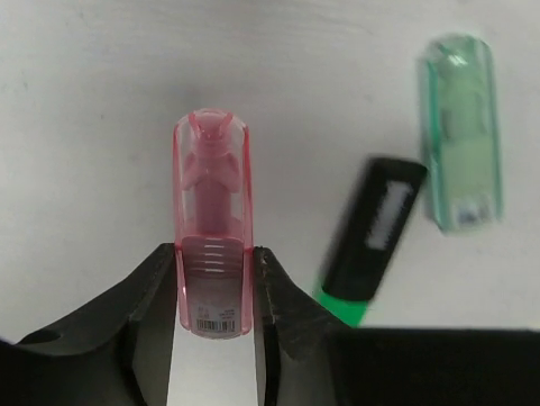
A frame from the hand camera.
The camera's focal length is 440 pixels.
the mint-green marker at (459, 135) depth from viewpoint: 173 mm
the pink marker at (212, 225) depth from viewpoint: 132 mm
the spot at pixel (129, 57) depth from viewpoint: 157 mm
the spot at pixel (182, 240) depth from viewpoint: 138 mm
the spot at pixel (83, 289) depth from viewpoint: 226 mm
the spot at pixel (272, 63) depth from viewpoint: 163 mm
